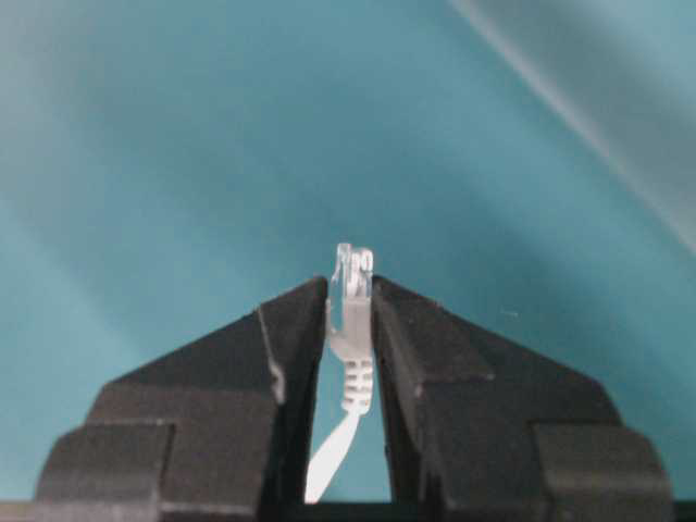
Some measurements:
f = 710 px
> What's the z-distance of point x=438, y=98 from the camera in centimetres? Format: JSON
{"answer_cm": 29.5}
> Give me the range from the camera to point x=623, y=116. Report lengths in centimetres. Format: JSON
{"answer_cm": 29.3}
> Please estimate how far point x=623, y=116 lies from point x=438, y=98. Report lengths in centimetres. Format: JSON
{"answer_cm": 7.7}
